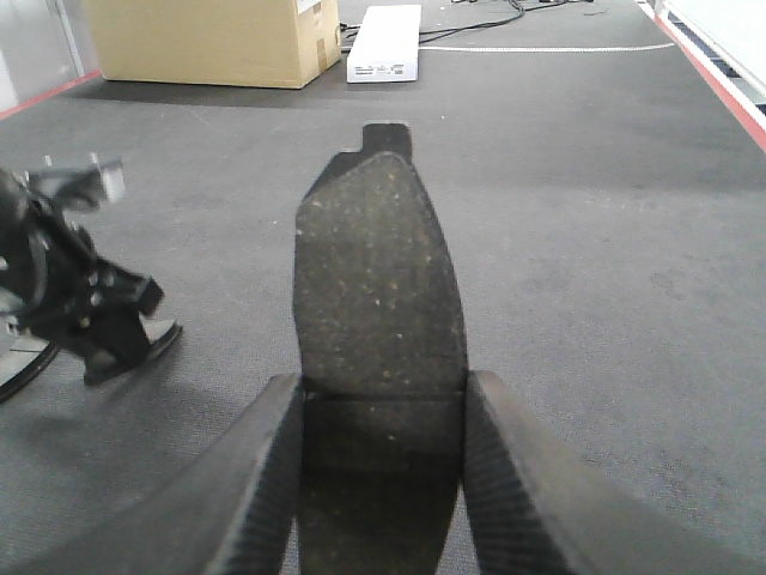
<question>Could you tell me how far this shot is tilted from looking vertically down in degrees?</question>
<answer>roughly 55°</answer>
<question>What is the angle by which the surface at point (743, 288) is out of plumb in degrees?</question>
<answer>roughly 90°</answer>
